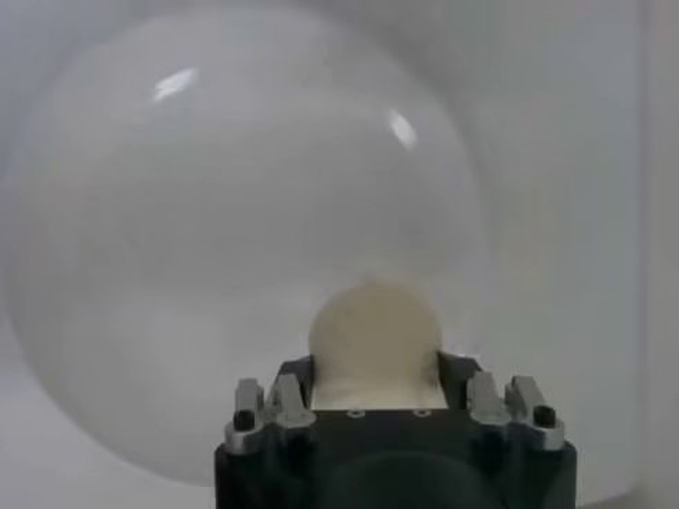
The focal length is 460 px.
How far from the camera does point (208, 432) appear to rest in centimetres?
31.1

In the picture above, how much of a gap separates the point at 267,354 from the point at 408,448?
7.49 inches

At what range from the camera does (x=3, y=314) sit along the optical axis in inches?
11.07

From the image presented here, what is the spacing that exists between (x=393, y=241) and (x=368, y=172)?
53 millimetres

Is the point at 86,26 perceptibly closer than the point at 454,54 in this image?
Yes

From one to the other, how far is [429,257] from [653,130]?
23.8 centimetres

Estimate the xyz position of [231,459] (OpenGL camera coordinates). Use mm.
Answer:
(-33, -63, -139)

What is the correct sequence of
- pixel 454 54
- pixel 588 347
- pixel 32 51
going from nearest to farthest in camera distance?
pixel 32 51
pixel 454 54
pixel 588 347

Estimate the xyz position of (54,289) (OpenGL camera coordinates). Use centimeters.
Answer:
(-17.5, -2.2, -28.4)

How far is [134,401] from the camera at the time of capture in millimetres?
301

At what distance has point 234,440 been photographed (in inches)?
5.56

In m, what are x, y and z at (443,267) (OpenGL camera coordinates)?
(0.079, -0.010, -0.344)

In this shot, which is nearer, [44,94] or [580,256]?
[44,94]

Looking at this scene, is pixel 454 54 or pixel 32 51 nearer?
pixel 32 51

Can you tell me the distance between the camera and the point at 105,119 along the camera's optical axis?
0.28 m

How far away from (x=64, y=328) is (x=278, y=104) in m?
0.20

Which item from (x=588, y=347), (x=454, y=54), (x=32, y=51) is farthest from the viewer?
(x=588, y=347)

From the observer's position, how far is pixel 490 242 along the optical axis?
0.35 metres

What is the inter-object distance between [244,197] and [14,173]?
0.13m

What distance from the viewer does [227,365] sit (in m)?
0.31

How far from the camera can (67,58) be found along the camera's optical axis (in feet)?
0.94

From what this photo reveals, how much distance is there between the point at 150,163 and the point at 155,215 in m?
0.03

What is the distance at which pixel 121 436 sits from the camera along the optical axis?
0.30 m
